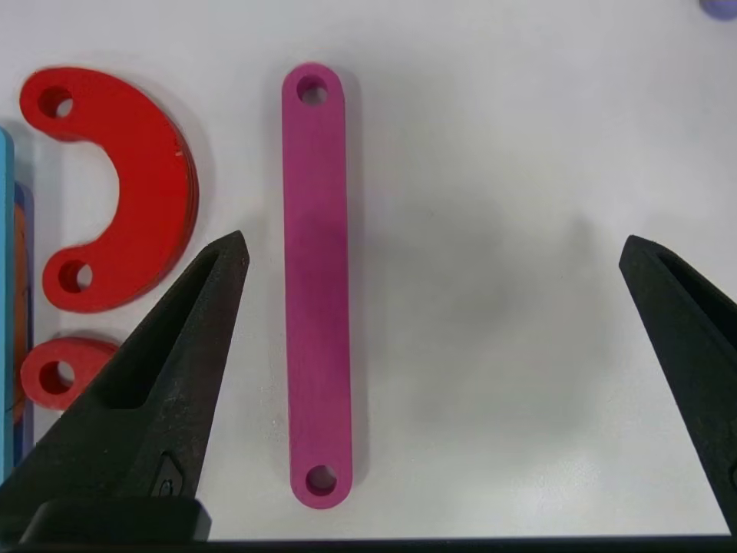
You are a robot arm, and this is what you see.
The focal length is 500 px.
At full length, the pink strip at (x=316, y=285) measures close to 129 mm.
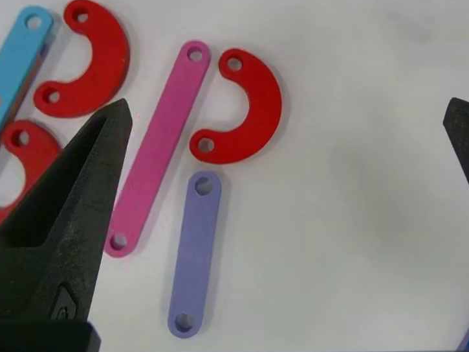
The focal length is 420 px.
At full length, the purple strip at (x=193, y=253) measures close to 88 mm.
